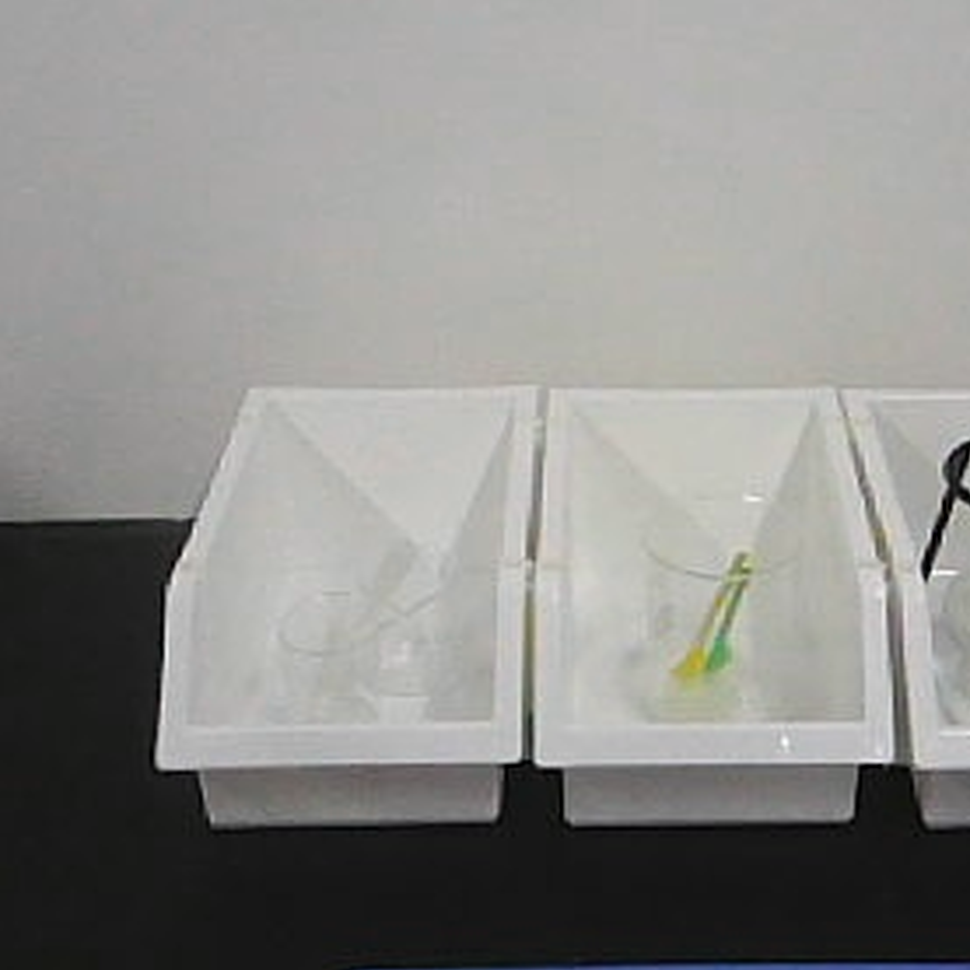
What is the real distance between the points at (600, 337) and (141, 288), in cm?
25.5
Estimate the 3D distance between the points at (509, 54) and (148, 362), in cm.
27.3
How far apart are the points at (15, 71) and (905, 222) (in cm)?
48.0
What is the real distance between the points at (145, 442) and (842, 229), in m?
0.416
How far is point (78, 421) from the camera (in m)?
0.988
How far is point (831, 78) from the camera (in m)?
0.912
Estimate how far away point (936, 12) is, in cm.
89.9
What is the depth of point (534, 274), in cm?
95.8
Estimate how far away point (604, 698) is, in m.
0.860
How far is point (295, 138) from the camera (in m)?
0.915
